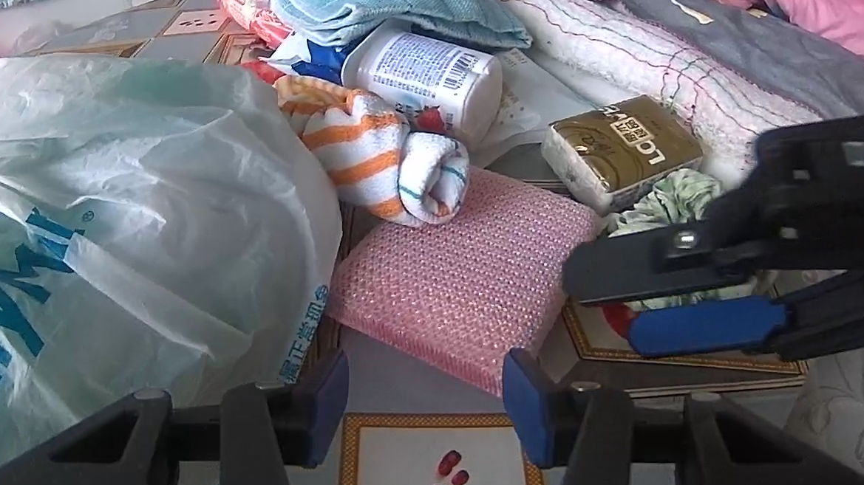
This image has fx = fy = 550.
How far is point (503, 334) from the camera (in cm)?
17.9
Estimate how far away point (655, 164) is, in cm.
25.4
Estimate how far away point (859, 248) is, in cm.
10.5
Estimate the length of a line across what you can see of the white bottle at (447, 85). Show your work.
Physical size ≈ 7.7 cm
Edge pixels: (363, 42), (498, 111)
Size in the image = √((498 − 363)² + (111 − 42)²) = 152 px
